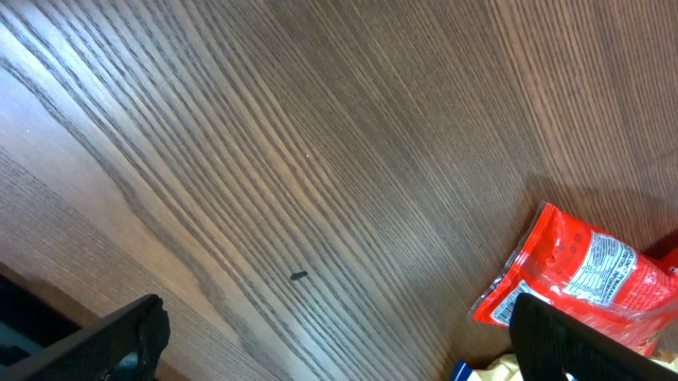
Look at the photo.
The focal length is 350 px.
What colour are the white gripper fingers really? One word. Black
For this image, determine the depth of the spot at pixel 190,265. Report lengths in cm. ~24.4 cm
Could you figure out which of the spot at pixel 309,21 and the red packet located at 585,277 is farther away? the red packet located at 585,277
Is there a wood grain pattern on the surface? Yes, the surface has a clear wood grain pattern.
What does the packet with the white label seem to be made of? Shiny plastic film
